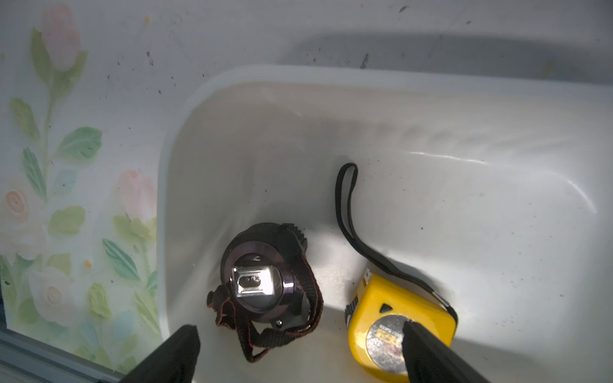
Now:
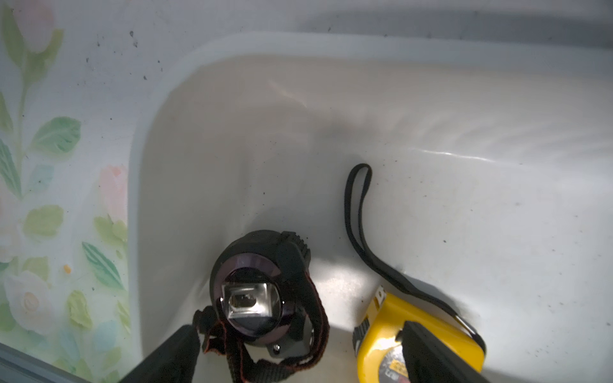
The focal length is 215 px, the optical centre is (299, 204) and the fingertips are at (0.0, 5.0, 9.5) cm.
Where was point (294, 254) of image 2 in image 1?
[293, 242]
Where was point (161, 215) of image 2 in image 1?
[183, 208]
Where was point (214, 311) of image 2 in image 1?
[225, 289]
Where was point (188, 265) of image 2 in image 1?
[202, 252]
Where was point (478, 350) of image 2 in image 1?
[450, 320]
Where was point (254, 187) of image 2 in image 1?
[257, 185]
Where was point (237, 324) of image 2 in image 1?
[244, 302]
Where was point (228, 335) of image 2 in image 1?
[237, 312]
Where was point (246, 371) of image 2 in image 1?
[253, 339]
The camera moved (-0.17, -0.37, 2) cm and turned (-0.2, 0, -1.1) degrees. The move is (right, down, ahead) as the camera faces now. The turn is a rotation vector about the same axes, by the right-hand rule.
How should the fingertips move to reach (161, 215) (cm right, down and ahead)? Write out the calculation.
In image 1: (183, 208)
Lens distortion: small
Without the rotation = (183, 208) rotated by (0.2, 0, 1.1) degrees = (183, 205)
Parallax in x = 183 − 161 = 22 px
Pixels from centre = 183 − 299 = -116 px
Depth = (focal length × move right − pixels from centre × move ahead) / parallax = (215 × (-0.17) − (-116) × 2) / 22 = (-36.55 − (-232)) / 22 = 195.45 / 22 = 8.9 cm
Right of the camera = (x − centre x) × depth / focal length = (161 − 299) × 8.9 / 215 = -5.7 cm
Down from the camera = (y − centre y) × depth / focal length = (215 − 204) × 8.9 / 215 = 0.5 cm
Offset = (right, down, depth) − fingertips = (-5.7, 0.5, 8.9) − (0.0, 5.0, 9.5) = (-5.7, -4.5, -0.6) cm
Would the fingertips close on that exact spot? no
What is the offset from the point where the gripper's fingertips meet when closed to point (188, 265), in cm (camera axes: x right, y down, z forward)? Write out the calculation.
In image 1: (202, 252)
Lens distortion: small
Without the rotation = (202, 252) rotated by (0.2, 0, 1.1) degrees = (201, 249)
Parallax in y = 249 − 265 = -16 px
Pixels from centre = 249 − 204 = 45 px
Depth = (focal length × move down − pixels from centre × move ahead) / parallax = (215 × (-0.37) − 45 × 2) / (-16) = (-79.55 − 90) / (-16) = -169.55 / (-16) = 10.6 cm
Right of the camera ≈ -5.5 cm
Down from the camera ≈ 2.8 cm
Offset = (right, down, depth) − fingertips = (-5.5, 2.8, 10.6) − (0.0, 5.0, 9.5) = (-5.5, -2.2, 1.1) cm
Would the fingertips close on that exact spot? no
